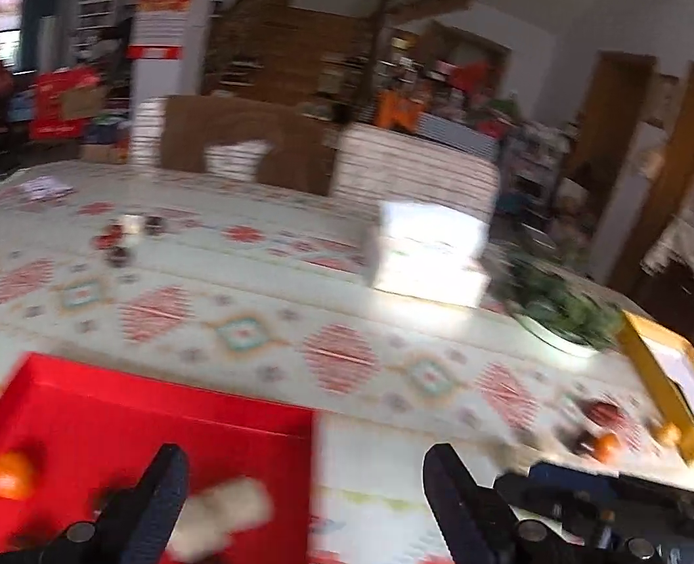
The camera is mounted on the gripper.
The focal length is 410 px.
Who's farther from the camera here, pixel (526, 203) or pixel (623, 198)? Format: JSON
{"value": "pixel (526, 203)"}
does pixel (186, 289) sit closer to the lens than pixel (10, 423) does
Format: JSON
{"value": false}
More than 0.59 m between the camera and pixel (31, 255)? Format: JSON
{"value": false}
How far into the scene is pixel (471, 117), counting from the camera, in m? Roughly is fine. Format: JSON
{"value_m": 2.8}
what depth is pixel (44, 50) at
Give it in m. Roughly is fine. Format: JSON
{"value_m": 3.9}
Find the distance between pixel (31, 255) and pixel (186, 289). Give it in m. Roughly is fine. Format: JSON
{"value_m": 0.2}
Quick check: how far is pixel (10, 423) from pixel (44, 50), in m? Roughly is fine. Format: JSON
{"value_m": 6.5}
